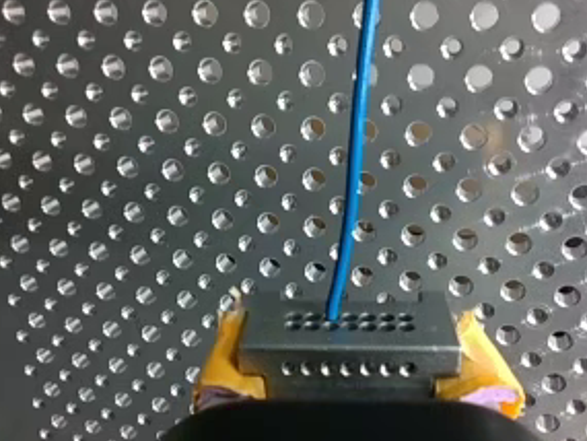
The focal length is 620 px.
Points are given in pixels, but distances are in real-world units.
Question: Judging from the image, how far is the spot at (167, 406) from the spot at (573, 398)? Reply in plain English.
Answer: Around 19.0 cm.

Question: how far between the spot at (579, 281) and the spot at (134, 60)
Reply in plain English.
Answer: 19.1 cm

Question: Along the camera's viewing axis, how much farther is the spot at (167, 406) than the spot at (489, 180)? Reply in plain English.
Answer: Roughly 8.6 cm.

Question: Estimate the camera's range to the spot at (99, 118). Reply in plain English.
Answer: 26.1 cm.

Question: For this image, determine the depth of the spot at (573, 398). Reply in plain English.
Answer: Its depth is about 24.7 cm.

